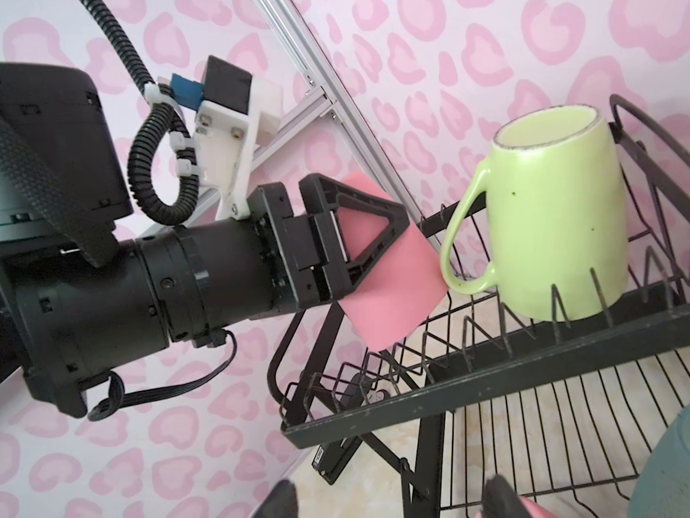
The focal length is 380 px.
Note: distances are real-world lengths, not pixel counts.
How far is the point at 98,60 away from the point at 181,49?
0.341 ft

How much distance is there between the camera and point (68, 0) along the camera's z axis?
1.774ft

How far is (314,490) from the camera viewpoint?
55.3 centimetres

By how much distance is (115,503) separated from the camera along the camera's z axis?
0.603 metres

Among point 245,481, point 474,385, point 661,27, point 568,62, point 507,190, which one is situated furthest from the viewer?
point 245,481

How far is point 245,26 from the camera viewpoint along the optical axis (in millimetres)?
613

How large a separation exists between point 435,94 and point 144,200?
0.399m

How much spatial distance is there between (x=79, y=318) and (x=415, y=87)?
0.465 meters

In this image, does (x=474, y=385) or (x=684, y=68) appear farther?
(x=684, y=68)

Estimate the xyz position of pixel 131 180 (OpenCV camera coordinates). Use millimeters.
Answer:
(-102, -35, 199)

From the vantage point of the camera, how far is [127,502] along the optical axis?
1.997ft

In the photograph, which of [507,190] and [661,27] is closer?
[507,190]

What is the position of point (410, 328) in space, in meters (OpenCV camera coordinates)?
(0.047, 0.045, 0.253)

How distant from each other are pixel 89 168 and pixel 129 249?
0.038 metres

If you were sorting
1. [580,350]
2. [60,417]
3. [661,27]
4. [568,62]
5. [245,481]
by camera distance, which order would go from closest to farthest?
[580,350], [661,27], [568,62], [60,417], [245,481]

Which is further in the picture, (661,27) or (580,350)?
(661,27)

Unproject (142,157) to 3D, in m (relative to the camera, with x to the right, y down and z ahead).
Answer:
(-0.098, -0.046, 0.202)

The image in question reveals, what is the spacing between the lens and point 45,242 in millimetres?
174

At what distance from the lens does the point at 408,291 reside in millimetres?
254

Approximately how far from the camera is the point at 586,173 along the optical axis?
7.26 inches

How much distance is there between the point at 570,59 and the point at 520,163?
20.9 centimetres

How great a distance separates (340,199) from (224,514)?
669 millimetres

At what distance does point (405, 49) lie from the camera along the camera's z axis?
483 millimetres
